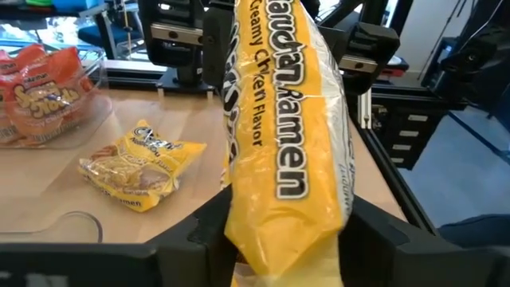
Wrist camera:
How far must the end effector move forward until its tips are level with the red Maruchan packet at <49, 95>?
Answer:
Around 11.3 inches to go.
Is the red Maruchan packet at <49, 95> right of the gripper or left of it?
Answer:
Easy: left.
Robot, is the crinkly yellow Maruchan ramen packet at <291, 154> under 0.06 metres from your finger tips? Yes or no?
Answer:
Yes
